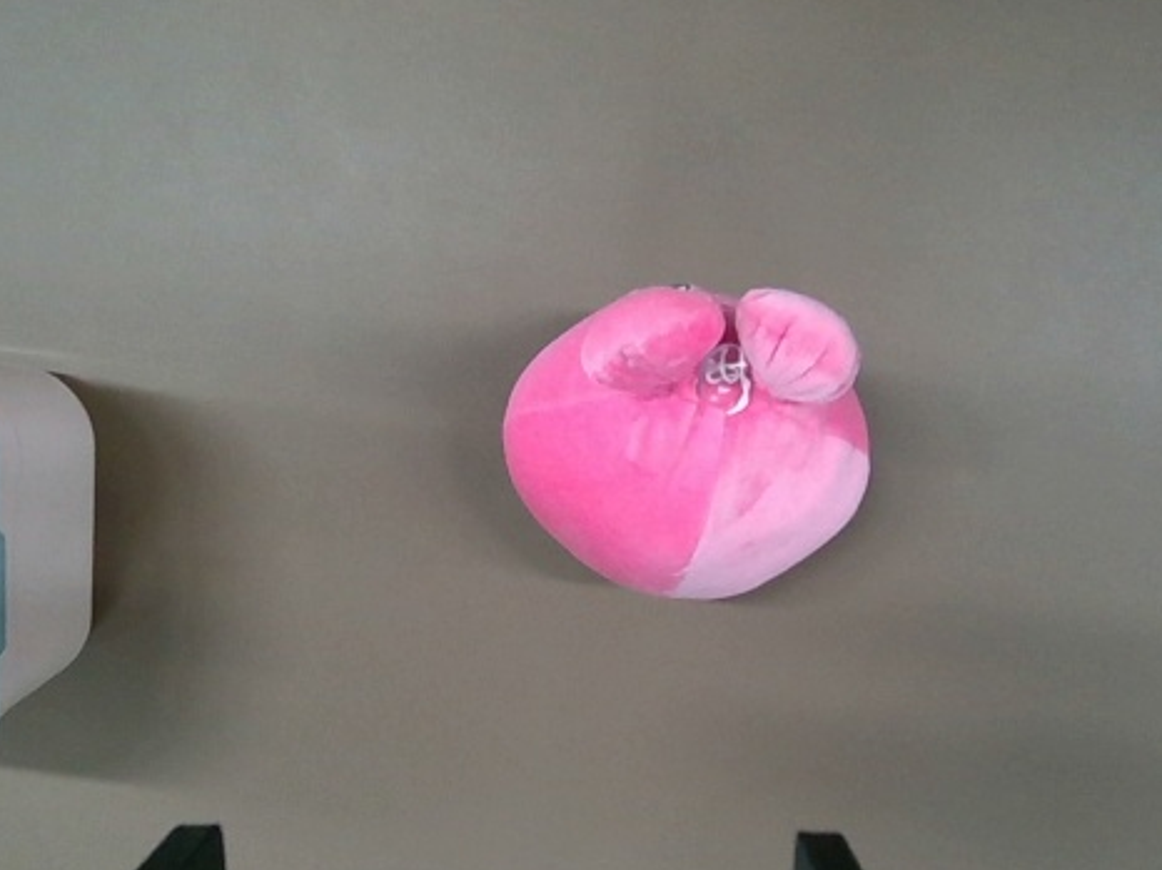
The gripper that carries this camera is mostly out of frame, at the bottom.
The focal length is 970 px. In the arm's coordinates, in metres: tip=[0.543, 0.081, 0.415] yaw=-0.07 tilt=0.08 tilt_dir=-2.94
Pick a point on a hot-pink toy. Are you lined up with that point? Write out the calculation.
Hot-pink toy: pixel (686, 432)
Spot straight below the gripper: (607, 541)
Gap right in the image ~ 0.036 m
Gap up in the image ~ 0.054 m
Image right, in the arm's axes = (cos(yaw), sin(yaw)) = (cos(-0.07), sin(-0.07)) = (0.998, -0.070)
Image up, in the arm's axes = (-sin(yaw), cos(yaw)) = (0.070, 0.998)
Move = gap right * image right + gap up * image up = 0.036 * (0.998, -0.070) + 0.054 * (0.070, 0.998) = (0.040, 0.051) m
Goal = tip + move = (0.543, 0.081) + (0.040, 0.051) = (0.583, 0.132) m
Length of the move = sqrt(0.040**2 + 0.051**2) = 0.065 m
Lined up (within 0.02 m)? 0.065 >= 0.02, so no
